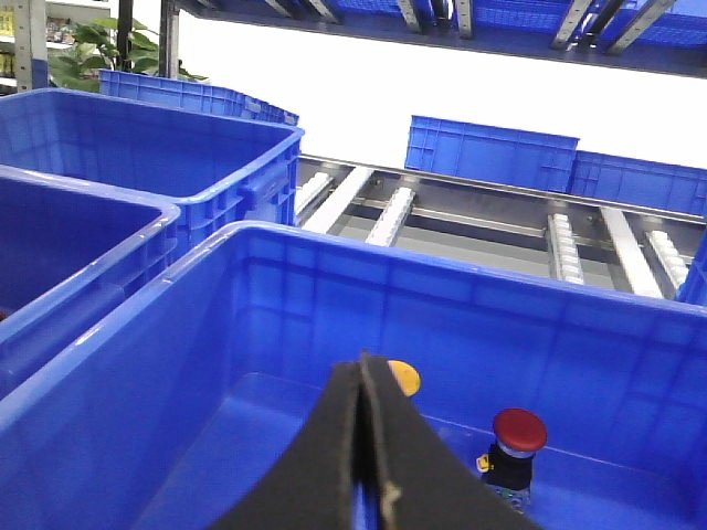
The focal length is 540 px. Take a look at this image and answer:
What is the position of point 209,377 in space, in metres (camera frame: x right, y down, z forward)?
(-0.122, 0.102, 0.447)

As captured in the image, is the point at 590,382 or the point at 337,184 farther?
the point at 337,184

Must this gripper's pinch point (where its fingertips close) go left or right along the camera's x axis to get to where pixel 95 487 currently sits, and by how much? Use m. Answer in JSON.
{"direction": "left", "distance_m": 0.154}

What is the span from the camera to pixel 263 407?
47.9 centimetres

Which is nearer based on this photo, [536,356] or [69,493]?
[69,493]

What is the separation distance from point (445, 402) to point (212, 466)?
0.198 m

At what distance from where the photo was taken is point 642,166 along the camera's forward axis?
126.8cm

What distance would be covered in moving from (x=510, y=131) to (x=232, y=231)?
0.855 m

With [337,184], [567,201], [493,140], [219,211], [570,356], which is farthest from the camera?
[493,140]

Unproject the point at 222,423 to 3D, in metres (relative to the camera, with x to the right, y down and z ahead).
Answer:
(-0.114, 0.144, 0.460)

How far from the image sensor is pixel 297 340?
487 mm

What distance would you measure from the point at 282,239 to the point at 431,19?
118.6cm

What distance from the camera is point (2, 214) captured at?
48.2 cm

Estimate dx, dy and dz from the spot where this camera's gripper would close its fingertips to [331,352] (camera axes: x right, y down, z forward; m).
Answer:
(-0.024, 0.057, 0.365)

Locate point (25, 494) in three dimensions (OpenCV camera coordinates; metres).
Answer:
(-0.160, 0.116, 0.263)

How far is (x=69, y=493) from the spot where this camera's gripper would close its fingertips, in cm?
25.7

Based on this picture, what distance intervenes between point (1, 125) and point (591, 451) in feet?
2.640

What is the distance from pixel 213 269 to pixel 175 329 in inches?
2.34

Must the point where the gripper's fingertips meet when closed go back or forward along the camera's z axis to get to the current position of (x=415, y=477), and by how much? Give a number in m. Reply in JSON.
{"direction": "back", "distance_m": 0.045}

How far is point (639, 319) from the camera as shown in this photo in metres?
0.396

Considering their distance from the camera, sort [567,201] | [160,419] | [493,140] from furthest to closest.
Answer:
[493,140]
[567,201]
[160,419]

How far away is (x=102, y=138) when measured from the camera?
0.822m

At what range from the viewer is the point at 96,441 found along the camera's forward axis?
31.2 cm

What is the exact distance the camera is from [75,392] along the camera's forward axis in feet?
0.943

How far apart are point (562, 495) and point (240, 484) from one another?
0.248 m

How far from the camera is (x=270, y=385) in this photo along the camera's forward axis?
502 millimetres

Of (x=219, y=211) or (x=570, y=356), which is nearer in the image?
(x=570, y=356)
